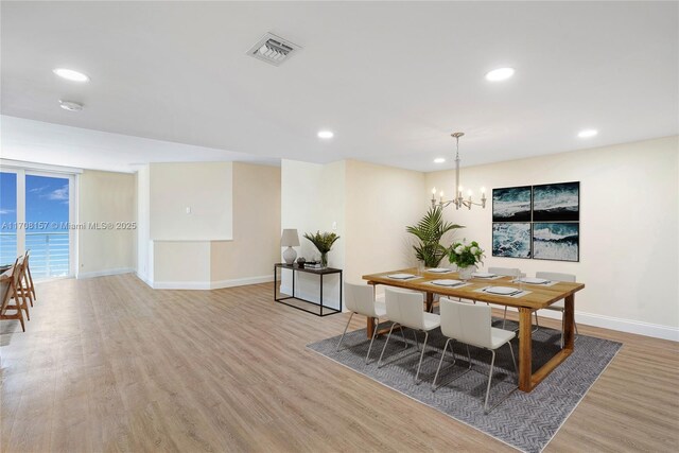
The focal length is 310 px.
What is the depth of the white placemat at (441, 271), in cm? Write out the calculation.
Edges: (426, 270), (453, 270)
Actual span ≈ 35.3 cm
Span in pixels = 453 - 426 = 27 px
Distance from the camera = focal length × actual span / span in pixels = 310 × 35.3 / 27 = 405.3 cm
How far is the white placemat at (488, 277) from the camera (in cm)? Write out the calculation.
Edges: (473, 276), (504, 277)
Actual span ≈ 36.7 cm
Span in pixels = √((504 - 473)² + (277 - 276)²) = 31 px
Distance from the camera = focal length × actual span / span in pixels = 310 × 36.7 / 31 = 367.0 cm
